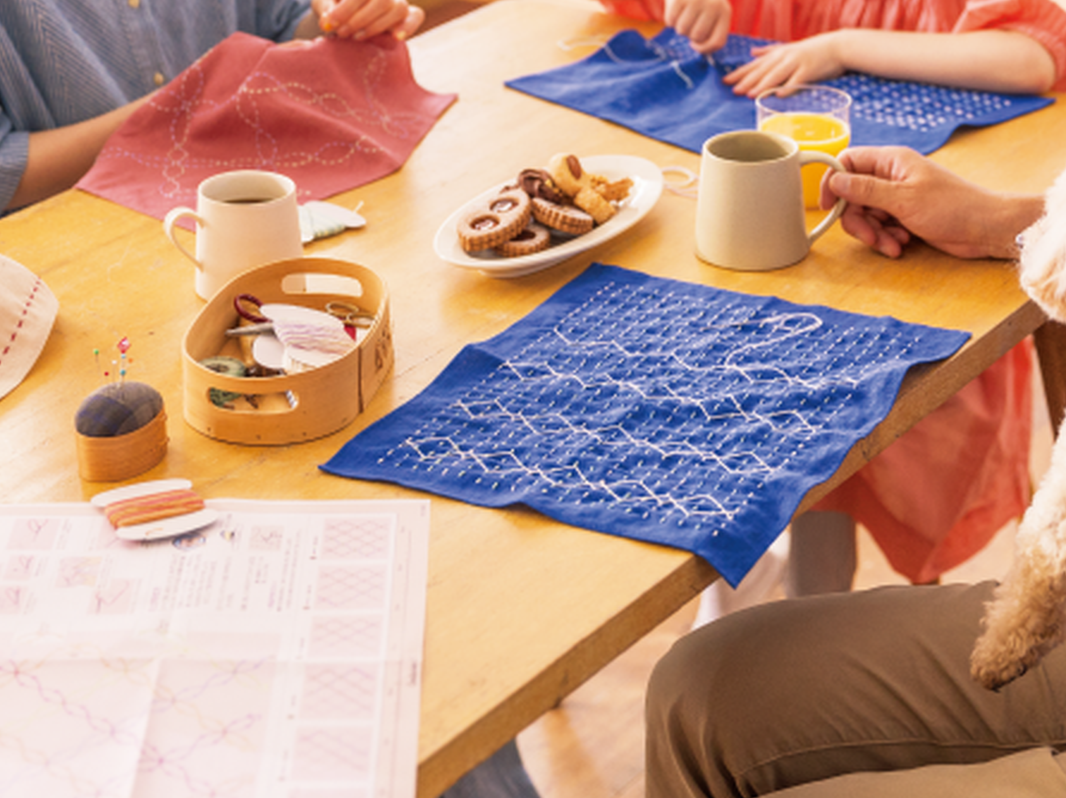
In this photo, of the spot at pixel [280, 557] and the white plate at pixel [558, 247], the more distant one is the white plate at pixel [558, 247].
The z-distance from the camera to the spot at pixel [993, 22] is 1.91 m.
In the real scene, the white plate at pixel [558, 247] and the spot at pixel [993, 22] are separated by 0.44 m, point to point.
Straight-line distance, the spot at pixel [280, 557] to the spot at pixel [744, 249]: 0.41 m.
